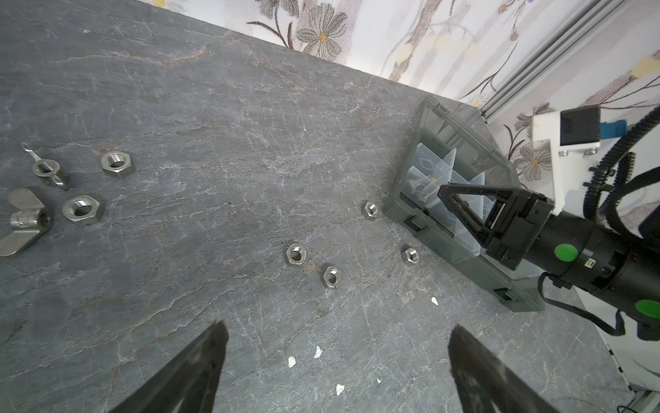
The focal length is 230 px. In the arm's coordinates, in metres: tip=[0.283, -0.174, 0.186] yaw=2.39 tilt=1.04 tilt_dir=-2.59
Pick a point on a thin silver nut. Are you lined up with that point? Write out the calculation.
Thin silver nut: at (115, 161)
Spot straight below the gripper: (263, 342)
Error right in the image ≈ -0.178 m
Error up in the image ≈ 0.160 m
Image right, in the arm's axes = (cos(yaw), sin(yaw)) = (cos(2.39), sin(2.39)) = (-0.731, 0.683)
Image up, in the arm's axes = (-sin(yaw), cos(yaw)) = (-0.683, -0.731)
Move = error right × image right + error up × image up = -0.178 × (-0.731, 0.683) + 0.160 × (-0.683, -0.731) = (0.021, -0.239) m
New position = tip + move = (0.283, -0.174) + (0.021, -0.239) = (0.304, -0.413) m
Distance to move = √(0.021² + (-0.239)²) = 0.240 m
Lined up (within 0.02 m)? 0.240 ≥ 0.02, so no
